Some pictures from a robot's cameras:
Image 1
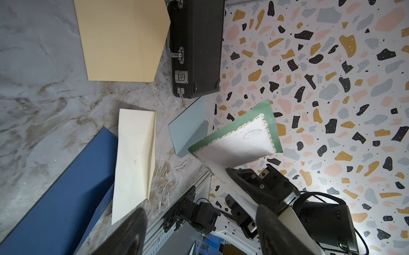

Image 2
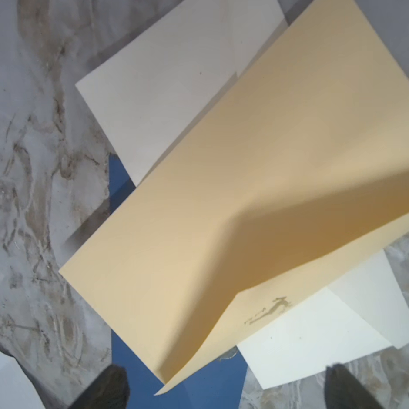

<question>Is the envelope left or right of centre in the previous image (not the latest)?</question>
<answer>left</answer>
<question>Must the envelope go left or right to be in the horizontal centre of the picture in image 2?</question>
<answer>left</answer>
